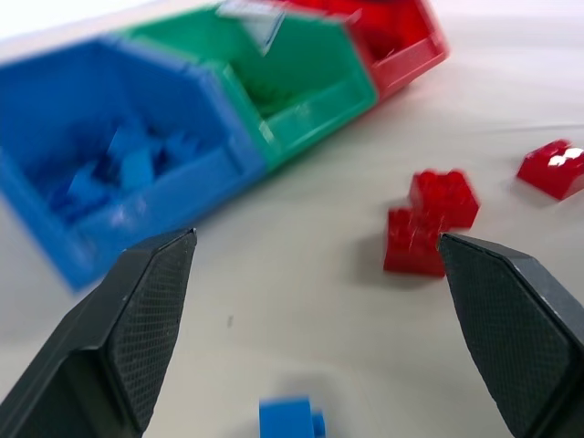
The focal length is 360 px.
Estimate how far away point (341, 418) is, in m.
0.135
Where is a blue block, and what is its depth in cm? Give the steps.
Location: (289, 419)
Opposite edges: (259, 417), (323, 417)
Apparent size = 323 - 259 = 64 px
Actual size ~ 2.3 cm
Distance = focal length * actual size / apparent size = 360 * 2.3 / 64 = 12.9 cm
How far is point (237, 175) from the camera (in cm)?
21.0
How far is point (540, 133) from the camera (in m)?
0.278
